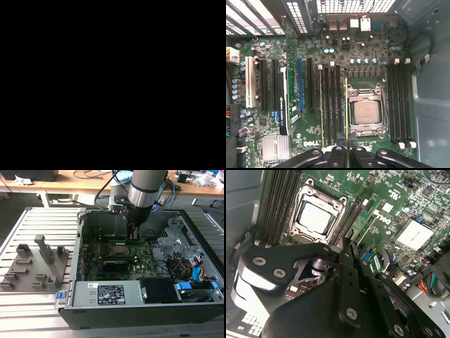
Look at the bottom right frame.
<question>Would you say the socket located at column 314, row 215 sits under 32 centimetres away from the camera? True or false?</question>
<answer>true</answer>
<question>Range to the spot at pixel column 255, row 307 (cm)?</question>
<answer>Roughly 7.3 centimetres from the viewpoint.</answer>
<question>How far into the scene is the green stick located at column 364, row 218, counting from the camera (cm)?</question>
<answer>22.8 centimetres.</answer>
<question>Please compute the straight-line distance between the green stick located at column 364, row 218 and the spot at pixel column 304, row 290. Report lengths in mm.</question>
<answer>My estimate is 194 millimetres.</answer>
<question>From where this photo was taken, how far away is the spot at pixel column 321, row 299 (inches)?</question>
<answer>About 2.9 inches from the camera.</answer>
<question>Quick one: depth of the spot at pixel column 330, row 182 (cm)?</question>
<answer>Maybe 20.3 centimetres.</answer>
